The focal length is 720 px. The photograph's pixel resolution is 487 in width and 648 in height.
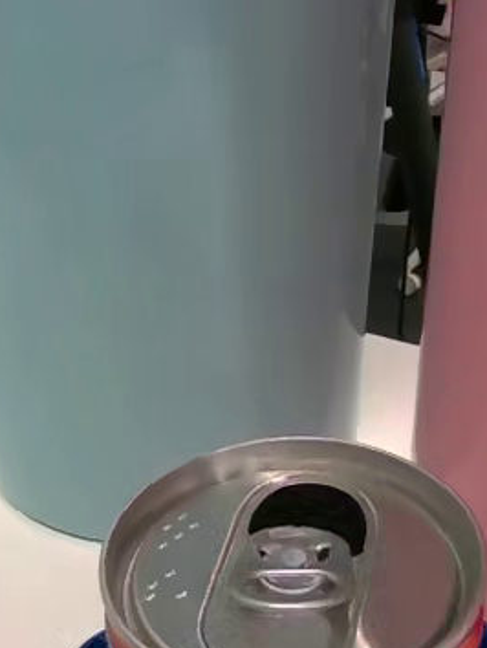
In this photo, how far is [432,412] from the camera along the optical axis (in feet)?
0.59

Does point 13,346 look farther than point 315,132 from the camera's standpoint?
Yes

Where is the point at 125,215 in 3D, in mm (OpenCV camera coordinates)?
(-28, -25, 176)

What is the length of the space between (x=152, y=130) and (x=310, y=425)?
0.11 m

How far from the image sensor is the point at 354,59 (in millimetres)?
183

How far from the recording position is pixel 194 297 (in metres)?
0.19

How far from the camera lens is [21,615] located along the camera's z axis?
8.32 inches

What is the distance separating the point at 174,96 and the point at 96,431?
0.321 feet

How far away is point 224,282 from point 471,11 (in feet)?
0.28

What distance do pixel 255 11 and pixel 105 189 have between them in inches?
2.01

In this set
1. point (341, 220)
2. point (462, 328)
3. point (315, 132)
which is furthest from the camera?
point (341, 220)

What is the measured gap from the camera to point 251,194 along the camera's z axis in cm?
18.1

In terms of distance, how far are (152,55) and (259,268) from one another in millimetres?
58

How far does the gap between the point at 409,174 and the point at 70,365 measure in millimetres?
692

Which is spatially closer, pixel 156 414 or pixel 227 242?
pixel 227 242

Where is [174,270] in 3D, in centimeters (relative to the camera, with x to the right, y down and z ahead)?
(-1.7, -1.3, 18.4)

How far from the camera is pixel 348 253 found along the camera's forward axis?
0.21m

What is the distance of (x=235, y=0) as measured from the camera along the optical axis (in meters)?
0.16

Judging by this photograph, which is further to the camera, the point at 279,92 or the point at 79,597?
the point at 79,597

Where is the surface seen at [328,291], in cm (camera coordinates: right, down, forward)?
(2.5, -0.9, 21.1)

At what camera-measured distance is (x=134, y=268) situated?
18.3cm

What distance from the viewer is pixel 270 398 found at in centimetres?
21.5

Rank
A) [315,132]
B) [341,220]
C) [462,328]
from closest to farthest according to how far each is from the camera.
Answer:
[462,328]
[315,132]
[341,220]
